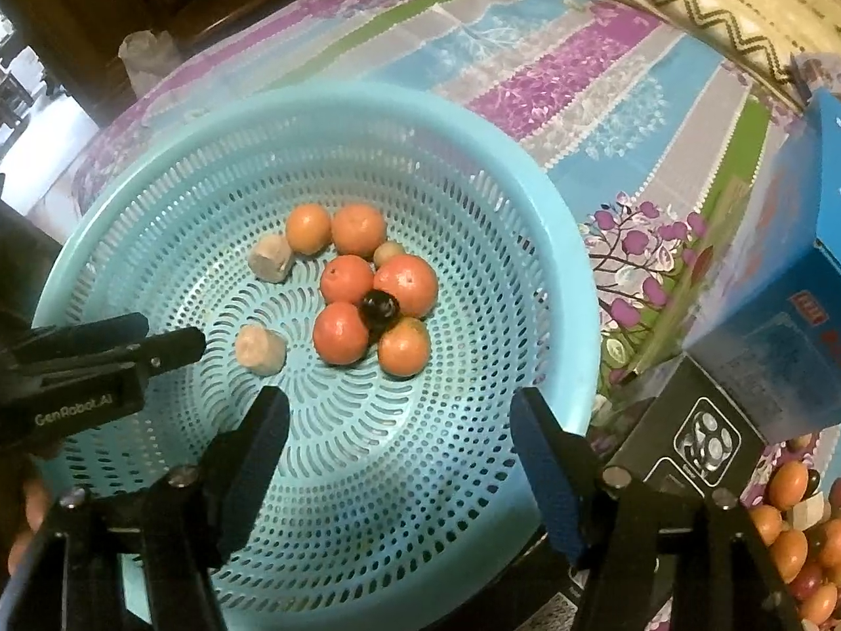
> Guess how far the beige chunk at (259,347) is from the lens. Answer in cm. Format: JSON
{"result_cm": 26.3}
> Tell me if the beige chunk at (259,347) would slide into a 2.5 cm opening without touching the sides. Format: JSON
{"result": false}
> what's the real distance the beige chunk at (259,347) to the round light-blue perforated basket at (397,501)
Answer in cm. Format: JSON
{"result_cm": 13.6}
